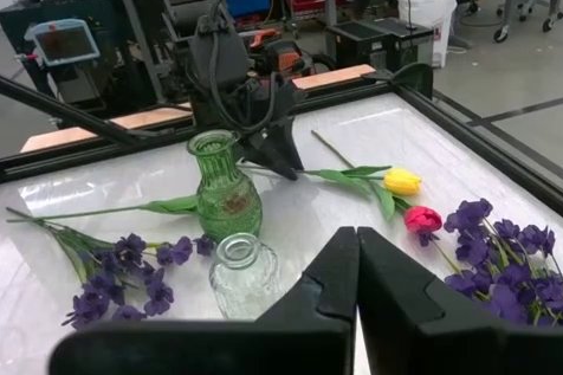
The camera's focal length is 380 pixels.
Q1. Measure the gap from the fingertips to the green vase at [230, 206].
A1. around 322 mm

Q2. Is the yellow tulip at [400, 180] less than 200 mm from where the fingers end?
A2. no

